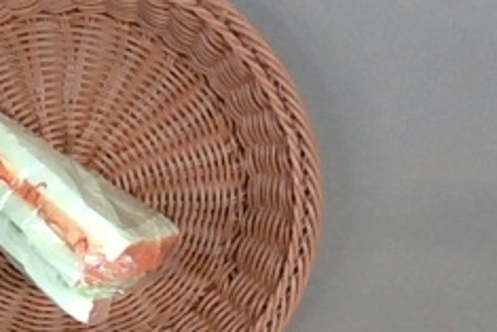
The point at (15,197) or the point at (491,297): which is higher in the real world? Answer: point at (15,197)
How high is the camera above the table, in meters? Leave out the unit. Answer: 0.504
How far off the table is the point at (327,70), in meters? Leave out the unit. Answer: 0.000
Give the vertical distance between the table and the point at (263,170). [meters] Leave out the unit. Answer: 0.030
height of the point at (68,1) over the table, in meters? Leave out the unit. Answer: 0.023
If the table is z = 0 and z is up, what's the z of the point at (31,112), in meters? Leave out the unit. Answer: 0.018
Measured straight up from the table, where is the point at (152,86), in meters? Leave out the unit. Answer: 0.017
